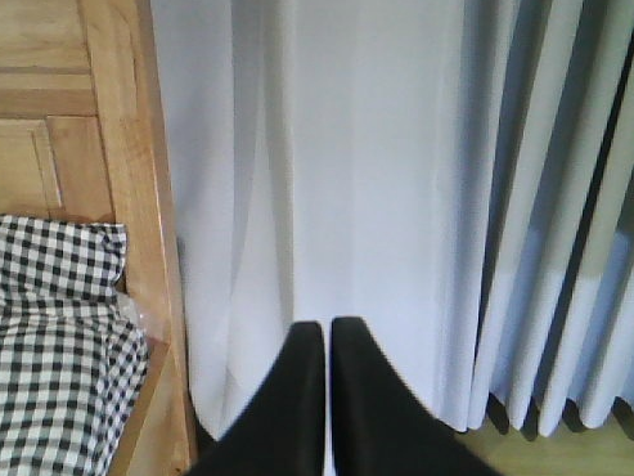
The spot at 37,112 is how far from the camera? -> 773 mm.
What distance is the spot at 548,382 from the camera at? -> 1238 mm.
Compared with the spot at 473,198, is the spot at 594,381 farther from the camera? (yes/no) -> Yes.
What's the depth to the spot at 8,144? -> 795 mm.
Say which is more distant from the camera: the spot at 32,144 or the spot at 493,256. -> The spot at 493,256.
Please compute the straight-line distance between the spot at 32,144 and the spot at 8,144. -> 30 mm.
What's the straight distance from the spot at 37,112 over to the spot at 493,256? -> 747 mm.
